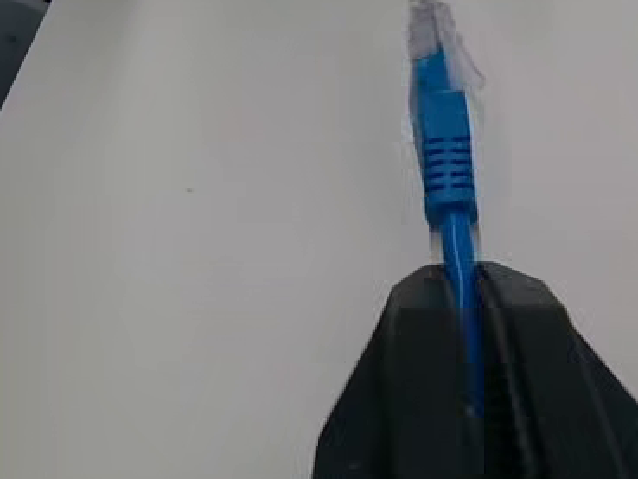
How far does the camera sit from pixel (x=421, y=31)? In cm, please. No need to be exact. 14 cm
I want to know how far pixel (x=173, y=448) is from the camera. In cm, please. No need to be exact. 11 cm
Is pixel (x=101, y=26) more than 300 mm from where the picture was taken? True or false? false
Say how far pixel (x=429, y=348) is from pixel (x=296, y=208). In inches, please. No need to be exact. 2 in
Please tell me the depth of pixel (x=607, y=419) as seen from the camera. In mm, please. 64 mm
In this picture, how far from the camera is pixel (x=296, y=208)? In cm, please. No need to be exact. 12 cm
